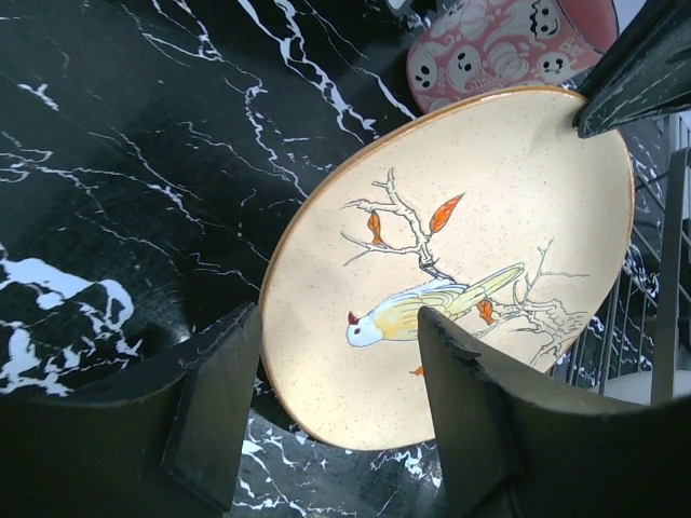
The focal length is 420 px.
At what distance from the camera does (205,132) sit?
0.740 ft

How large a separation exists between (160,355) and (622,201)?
0.212 meters

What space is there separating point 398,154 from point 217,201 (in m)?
0.111

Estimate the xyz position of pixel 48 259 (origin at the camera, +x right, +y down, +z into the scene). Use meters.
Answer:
(-0.126, -0.001, 0.175)

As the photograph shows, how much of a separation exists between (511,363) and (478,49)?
0.785 ft

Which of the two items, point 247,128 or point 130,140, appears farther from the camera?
point 247,128

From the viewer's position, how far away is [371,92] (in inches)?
11.87

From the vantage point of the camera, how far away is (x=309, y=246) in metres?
0.156

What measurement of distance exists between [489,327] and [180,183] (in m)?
0.175

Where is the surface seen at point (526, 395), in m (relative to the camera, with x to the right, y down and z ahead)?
(0.032, 0.024, 0.074)

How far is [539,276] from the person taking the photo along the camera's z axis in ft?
0.715

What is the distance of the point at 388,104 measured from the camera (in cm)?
30.8

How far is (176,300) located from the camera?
20.0cm

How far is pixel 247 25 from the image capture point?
0.254m

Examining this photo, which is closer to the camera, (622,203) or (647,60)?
(647,60)

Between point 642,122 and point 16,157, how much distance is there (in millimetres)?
715

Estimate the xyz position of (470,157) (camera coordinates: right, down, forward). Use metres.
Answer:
(0.049, -0.042, 0.168)

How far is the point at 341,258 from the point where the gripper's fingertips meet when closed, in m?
0.027

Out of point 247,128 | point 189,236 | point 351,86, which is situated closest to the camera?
point 189,236

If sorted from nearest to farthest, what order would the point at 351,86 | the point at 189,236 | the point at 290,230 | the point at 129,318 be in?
the point at 290,230
the point at 129,318
the point at 189,236
the point at 351,86

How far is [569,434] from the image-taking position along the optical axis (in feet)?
0.168

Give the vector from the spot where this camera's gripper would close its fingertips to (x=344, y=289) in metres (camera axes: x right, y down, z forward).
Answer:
(0.001, -0.008, 0.025)

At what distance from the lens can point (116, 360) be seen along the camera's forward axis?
18.1 cm

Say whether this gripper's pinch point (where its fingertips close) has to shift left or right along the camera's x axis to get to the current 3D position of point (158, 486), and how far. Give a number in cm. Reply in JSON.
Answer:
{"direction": "left", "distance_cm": 3.0}

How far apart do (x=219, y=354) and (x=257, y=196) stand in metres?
0.147

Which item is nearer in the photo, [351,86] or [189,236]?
[189,236]

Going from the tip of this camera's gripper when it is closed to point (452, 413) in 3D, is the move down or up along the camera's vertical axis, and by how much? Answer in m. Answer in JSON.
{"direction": "down", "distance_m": 0.019}
